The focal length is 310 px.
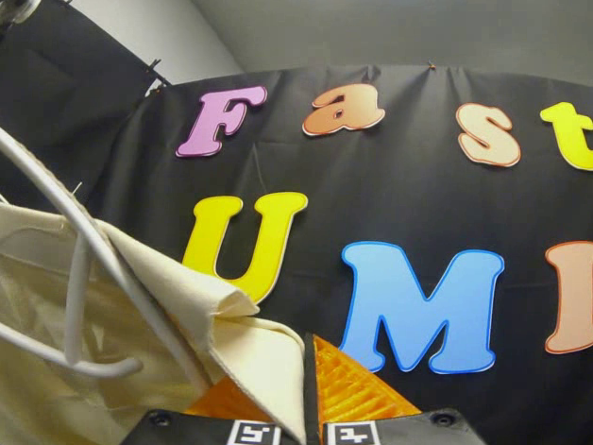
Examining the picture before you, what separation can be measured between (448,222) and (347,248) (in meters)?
0.230

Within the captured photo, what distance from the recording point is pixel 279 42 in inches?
79.42

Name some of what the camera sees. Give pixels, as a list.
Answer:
- hanger (8, 238)

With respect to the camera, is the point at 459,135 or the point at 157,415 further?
the point at 459,135

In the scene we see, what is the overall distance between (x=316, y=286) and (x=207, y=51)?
226.5cm

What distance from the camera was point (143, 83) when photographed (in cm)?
108.2

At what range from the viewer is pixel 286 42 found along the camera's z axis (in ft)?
6.576

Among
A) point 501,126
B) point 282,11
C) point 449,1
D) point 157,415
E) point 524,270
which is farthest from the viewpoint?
point 282,11

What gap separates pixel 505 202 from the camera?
0.578 meters

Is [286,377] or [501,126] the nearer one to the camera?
[286,377]

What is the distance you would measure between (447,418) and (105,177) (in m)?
1.158

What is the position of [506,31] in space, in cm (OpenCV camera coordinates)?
(147.0, -148.8, 130.8)

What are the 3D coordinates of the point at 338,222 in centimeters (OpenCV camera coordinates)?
(9.3, 0.0, 65.9)

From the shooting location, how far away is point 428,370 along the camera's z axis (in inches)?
19.75

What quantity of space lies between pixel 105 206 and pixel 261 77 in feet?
2.454

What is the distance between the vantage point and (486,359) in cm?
47.2

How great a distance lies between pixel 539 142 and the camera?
23.95 inches

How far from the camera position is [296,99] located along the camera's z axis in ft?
2.880
